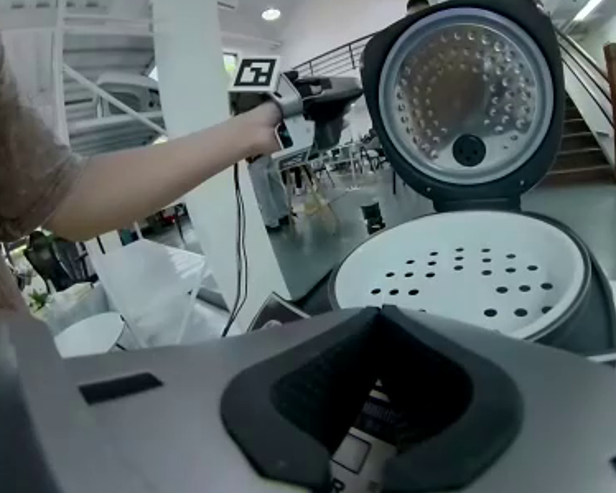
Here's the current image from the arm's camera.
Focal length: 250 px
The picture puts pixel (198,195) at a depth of 1.10 metres.
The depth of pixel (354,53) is 5.37 metres.
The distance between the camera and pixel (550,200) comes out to 1.39 metres.
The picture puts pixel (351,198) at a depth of 3.57 metres.
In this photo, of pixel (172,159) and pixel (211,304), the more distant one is pixel (211,304).
